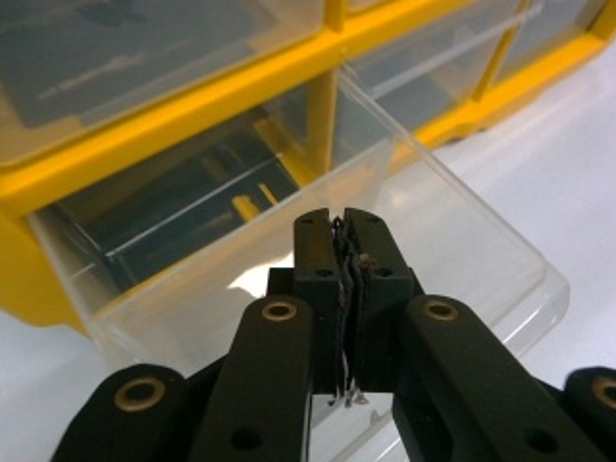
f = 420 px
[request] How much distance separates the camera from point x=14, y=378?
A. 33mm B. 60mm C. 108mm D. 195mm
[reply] D
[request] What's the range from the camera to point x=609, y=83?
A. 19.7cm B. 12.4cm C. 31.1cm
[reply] C
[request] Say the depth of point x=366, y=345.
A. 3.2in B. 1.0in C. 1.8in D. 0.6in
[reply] A
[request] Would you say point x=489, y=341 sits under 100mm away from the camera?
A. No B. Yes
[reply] B
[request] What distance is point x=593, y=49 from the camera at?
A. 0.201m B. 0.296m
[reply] B
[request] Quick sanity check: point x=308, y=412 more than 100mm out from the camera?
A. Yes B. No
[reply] B
